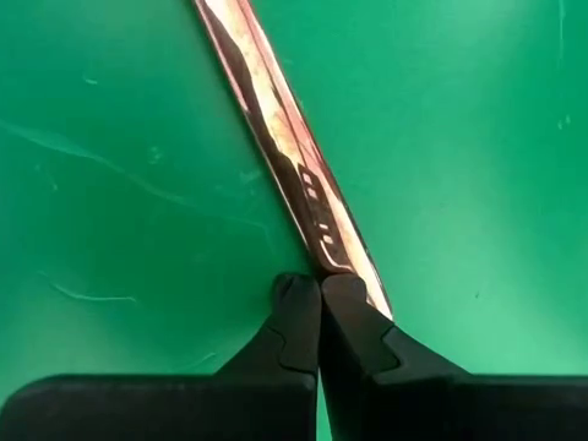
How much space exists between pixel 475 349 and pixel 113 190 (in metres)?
0.123

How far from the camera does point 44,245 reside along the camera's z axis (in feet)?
0.287

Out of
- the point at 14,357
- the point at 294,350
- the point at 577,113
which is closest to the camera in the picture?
the point at 294,350

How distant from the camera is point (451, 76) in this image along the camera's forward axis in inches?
4.33

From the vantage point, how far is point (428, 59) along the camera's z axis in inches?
4.19

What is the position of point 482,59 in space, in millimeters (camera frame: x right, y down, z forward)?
(53, -45, 112)

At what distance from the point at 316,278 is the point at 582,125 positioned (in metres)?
0.102

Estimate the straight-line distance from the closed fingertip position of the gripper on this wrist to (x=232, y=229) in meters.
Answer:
0.031

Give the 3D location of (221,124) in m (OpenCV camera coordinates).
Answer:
(-0.017, -0.023, 0.093)

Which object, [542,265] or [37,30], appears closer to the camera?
[37,30]

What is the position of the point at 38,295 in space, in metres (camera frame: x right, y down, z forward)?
(-0.059, 0.017, 0.089)

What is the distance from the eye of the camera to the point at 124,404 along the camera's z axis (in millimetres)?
35

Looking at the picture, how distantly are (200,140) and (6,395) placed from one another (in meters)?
0.075

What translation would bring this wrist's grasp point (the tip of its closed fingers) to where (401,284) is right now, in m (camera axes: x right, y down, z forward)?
(0.024, -0.001, 0.008)

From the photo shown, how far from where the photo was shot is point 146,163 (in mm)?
90

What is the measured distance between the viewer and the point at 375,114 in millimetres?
104

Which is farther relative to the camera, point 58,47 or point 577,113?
point 577,113

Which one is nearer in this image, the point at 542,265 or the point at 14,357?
the point at 14,357

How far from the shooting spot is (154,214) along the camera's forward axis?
94 mm

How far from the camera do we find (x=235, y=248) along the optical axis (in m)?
0.101

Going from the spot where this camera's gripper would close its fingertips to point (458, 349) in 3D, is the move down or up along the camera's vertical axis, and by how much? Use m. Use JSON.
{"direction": "down", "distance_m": 0.023}

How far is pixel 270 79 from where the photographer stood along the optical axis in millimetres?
92

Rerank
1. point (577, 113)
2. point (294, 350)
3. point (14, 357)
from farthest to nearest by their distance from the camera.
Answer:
point (577, 113) → point (14, 357) → point (294, 350)

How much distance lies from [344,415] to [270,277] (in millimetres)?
40

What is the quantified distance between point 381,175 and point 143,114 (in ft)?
0.202

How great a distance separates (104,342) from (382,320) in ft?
0.221

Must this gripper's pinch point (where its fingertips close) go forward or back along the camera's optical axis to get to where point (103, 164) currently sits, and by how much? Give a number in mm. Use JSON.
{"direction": "back", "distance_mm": 22}
